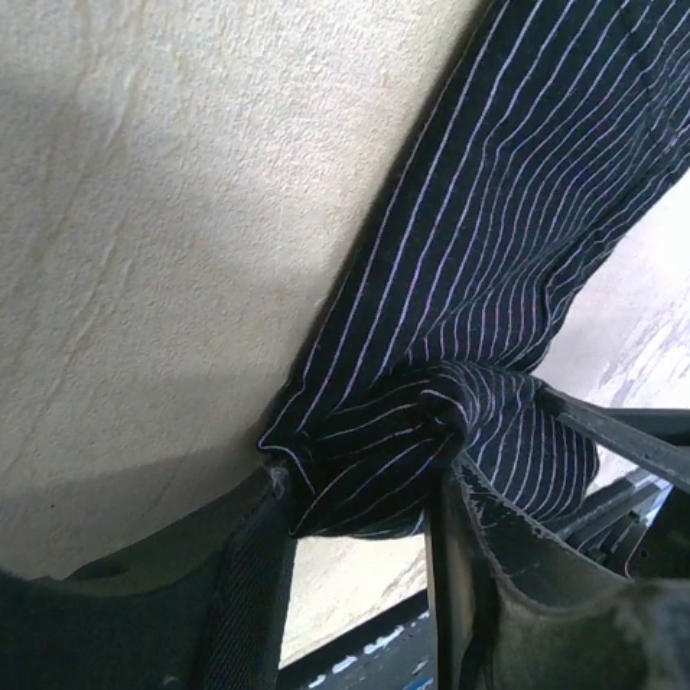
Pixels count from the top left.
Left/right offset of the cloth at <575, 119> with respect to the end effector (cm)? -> 5.0cm to the right.
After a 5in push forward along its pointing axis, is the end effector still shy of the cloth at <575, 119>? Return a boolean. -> False
